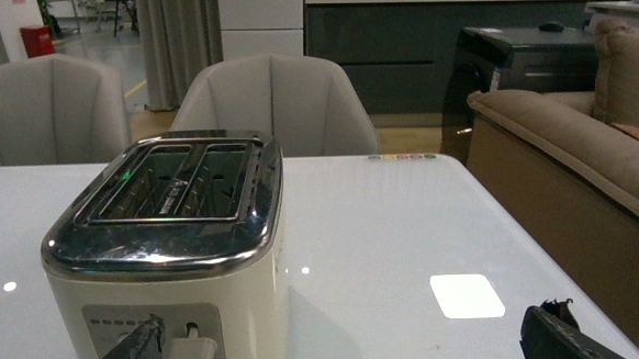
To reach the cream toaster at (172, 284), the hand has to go left.
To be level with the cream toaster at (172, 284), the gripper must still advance 12.2 centimetres.
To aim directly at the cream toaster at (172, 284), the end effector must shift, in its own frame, down.
